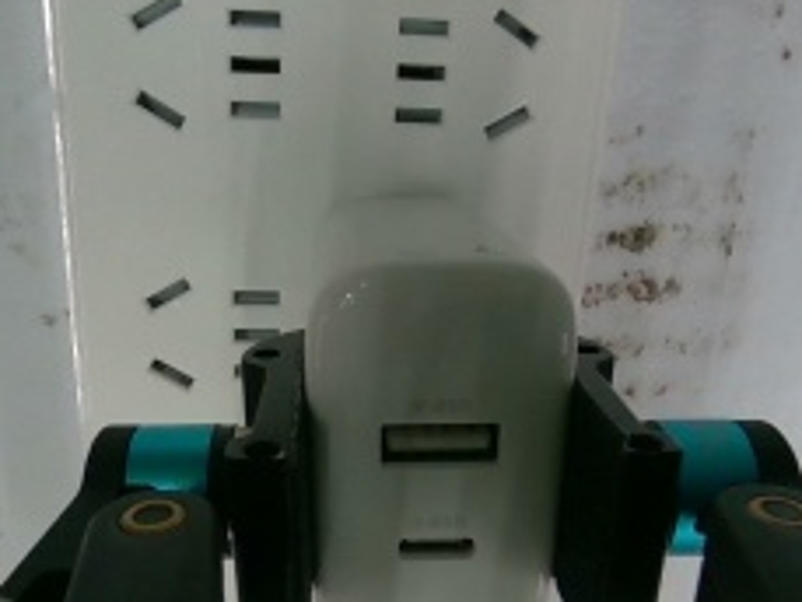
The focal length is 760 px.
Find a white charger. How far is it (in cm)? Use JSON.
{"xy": [443, 341], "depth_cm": 8.8}
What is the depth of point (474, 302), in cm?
8.7
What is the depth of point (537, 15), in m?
0.115
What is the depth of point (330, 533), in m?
0.097
